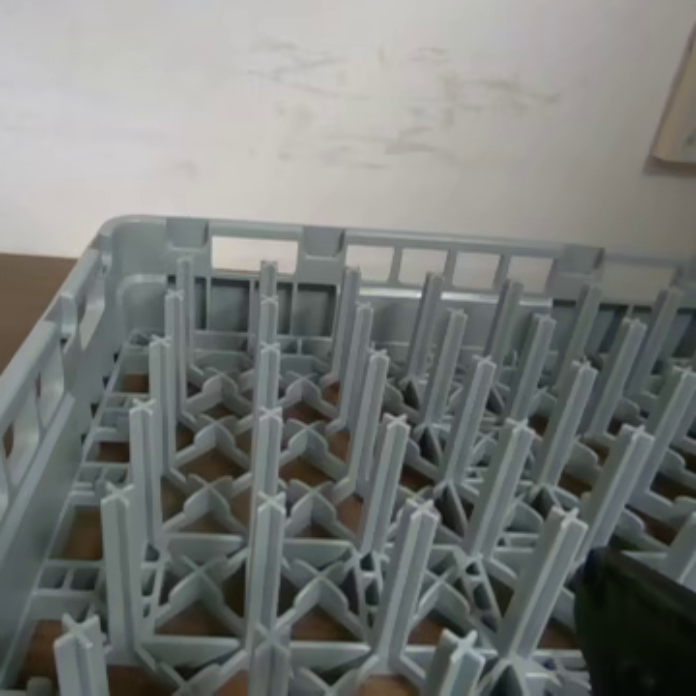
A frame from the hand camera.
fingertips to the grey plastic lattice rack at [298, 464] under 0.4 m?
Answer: Yes.
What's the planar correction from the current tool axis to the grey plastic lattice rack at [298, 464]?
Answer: 0.013 m right, 0.142 m down.
